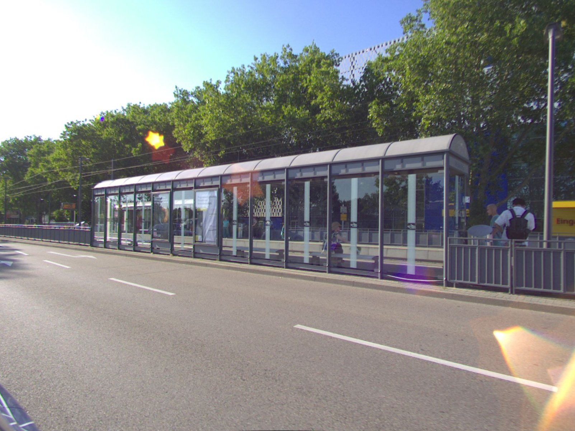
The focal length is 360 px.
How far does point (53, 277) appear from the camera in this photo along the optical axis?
9.37 m

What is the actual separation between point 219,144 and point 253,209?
2760 centimetres

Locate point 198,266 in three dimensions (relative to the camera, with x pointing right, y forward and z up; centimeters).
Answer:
(-273, 1098, -153)

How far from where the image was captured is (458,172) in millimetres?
8745

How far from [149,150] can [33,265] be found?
36.2 metres

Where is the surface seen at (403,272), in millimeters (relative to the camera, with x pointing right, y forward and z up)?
(2886, 8964, -1379)

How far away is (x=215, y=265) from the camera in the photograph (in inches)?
421

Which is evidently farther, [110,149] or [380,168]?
[110,149]

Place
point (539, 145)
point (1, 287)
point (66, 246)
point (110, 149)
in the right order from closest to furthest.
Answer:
point (1, 287) < point (66, 246) < point (539, 145) < point (110, 149)

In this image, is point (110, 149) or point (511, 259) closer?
point (511, 259)

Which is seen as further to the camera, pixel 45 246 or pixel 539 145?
pixel 539 145

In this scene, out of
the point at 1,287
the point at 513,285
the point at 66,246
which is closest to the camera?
the point at 513,285

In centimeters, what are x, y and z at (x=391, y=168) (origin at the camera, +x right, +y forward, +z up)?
(228, 791, 101)

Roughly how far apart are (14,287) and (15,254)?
10135 mm

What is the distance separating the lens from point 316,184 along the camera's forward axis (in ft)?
37.4

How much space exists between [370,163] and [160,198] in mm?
8709

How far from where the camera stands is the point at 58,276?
937 centimetres

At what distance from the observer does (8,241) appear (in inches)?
984

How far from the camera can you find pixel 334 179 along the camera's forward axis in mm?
8847

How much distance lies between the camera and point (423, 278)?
8.24 metres

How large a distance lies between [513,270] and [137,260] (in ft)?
38.8

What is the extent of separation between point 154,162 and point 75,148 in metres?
15.3

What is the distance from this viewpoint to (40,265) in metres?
11.9
